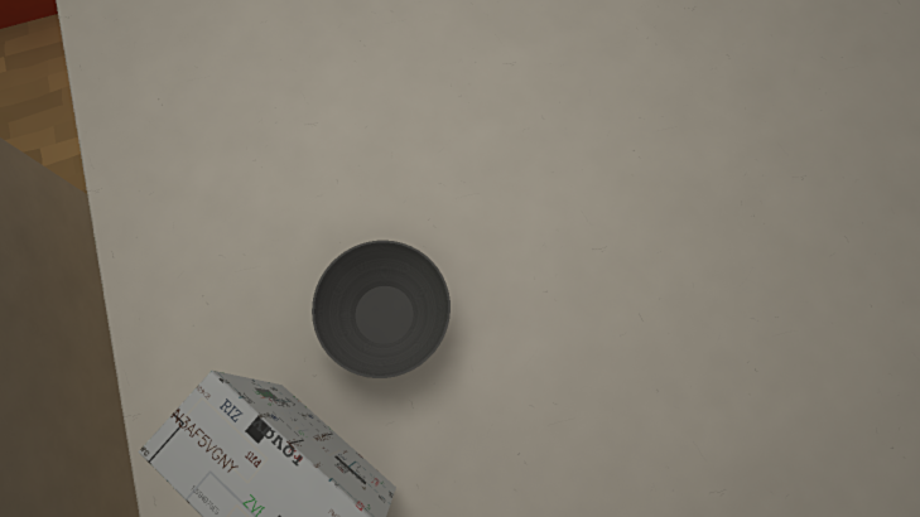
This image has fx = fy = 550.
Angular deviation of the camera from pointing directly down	16°
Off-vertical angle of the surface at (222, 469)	90°
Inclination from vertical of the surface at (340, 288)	39°
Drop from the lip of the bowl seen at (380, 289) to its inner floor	3.6 cm
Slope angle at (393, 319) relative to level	0°
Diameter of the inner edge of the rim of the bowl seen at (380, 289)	10.1 cm
